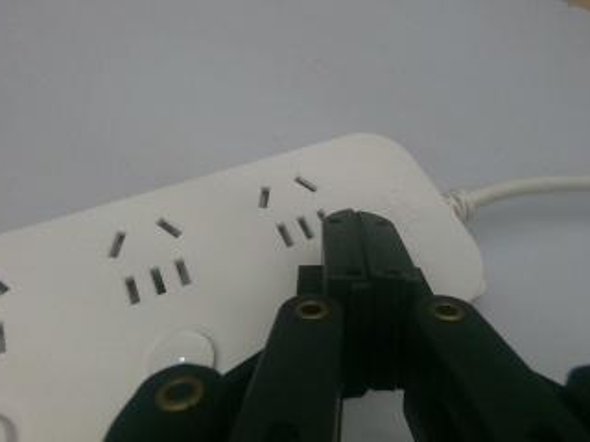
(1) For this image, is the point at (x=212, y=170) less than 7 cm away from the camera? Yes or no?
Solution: No.
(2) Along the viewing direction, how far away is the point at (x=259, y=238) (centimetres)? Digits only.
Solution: 11.4
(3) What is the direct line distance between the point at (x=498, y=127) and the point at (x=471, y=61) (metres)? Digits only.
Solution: 0.051
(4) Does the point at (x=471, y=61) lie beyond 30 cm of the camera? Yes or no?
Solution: No.
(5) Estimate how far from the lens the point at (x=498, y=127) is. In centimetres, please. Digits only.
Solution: 19.4
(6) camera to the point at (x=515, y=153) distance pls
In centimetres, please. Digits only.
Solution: 18.6
